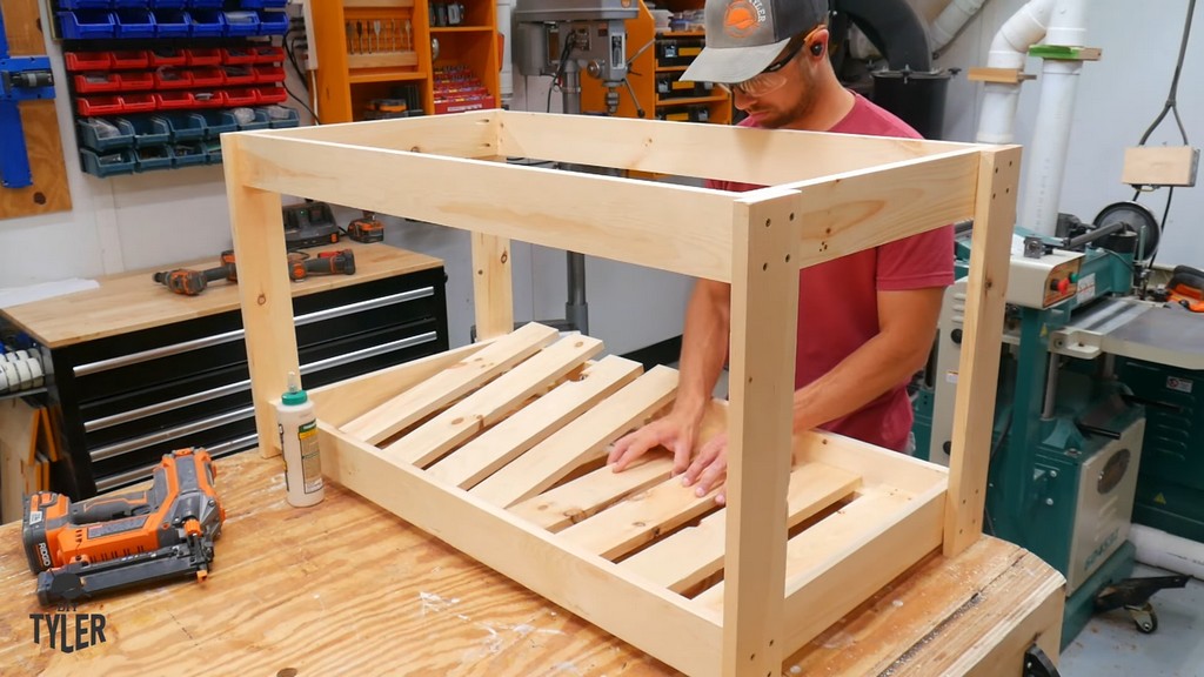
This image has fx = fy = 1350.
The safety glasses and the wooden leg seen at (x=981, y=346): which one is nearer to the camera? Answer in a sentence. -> For the safety glasses versus the wooden leg seen at (x=981, y=346), closer to the camera is the wooden leg.
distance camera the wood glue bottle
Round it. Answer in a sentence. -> Looking through the camera, the wood glue bottle is about 7 ft away.
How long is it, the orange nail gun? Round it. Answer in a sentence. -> The real-world length of the orange nail gun comes to approximately 1 ft.
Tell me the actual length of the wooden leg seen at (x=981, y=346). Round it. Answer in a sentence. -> Measured along its longest side, the wooden leg seen at (x=981, y=346) is about 2 ft.
